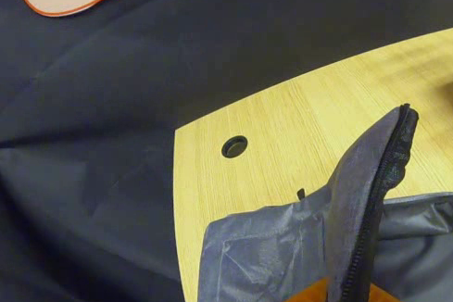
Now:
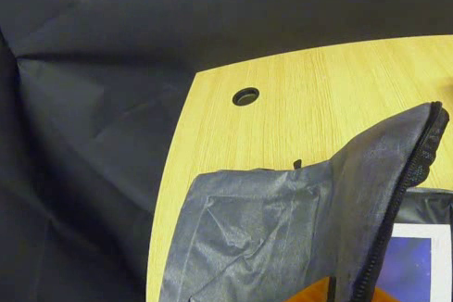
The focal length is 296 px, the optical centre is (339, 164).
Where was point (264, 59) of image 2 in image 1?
[240, 103]
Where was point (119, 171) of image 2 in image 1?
[125, 243]
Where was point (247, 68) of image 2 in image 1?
[226, 115]
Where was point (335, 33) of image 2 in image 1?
[306, 61]
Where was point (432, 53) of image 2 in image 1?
[404, 61]
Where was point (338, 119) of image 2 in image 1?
[333, 147]
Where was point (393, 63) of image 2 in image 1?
[370, 80]
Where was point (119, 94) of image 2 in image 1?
[107, 161]
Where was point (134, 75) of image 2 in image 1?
[117, 140]
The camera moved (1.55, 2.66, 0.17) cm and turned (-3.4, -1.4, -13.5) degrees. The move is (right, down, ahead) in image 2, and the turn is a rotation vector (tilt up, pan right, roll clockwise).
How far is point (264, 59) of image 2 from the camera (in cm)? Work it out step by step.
Same point in image 1: (240, 103)
Lens distortion: too large to triangulate
Depth ≈ 61.0 cm
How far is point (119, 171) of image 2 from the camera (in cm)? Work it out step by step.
Same point in image 1: (125, 243)
Lens distortion: too large to triangulate
Depth ≈ 59.0 cm
